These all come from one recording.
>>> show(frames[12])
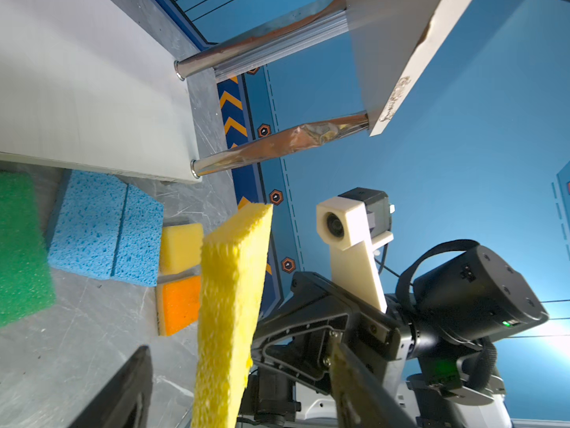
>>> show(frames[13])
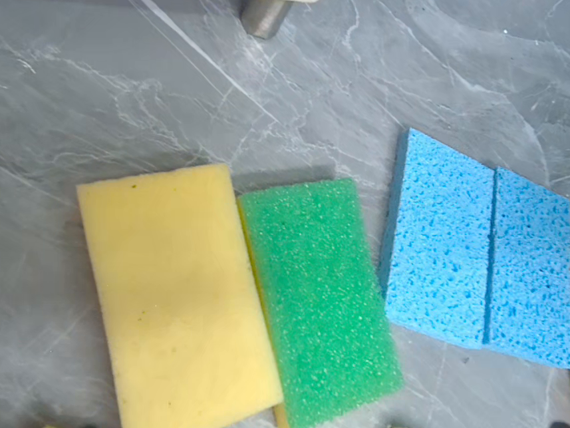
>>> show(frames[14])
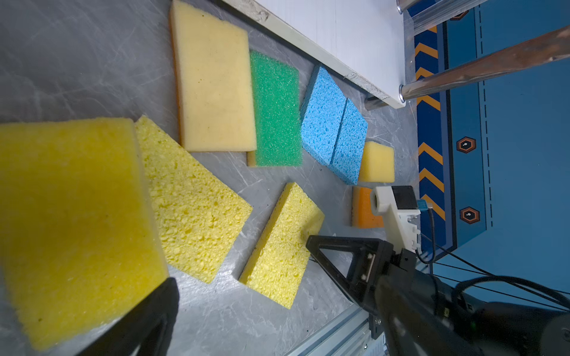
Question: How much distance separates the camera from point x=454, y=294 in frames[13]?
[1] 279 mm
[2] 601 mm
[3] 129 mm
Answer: 1

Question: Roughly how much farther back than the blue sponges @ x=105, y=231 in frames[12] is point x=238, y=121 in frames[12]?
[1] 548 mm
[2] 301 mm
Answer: 1

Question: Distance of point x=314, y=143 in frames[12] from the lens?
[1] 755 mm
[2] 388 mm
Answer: 2

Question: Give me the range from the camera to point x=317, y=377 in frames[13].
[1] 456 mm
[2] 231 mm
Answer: 2

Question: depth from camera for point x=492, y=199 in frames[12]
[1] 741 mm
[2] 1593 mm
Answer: 1

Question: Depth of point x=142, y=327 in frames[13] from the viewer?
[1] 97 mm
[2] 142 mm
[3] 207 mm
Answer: 3

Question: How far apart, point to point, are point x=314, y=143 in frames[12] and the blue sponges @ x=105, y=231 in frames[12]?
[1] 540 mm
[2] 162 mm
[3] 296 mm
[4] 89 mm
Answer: 3

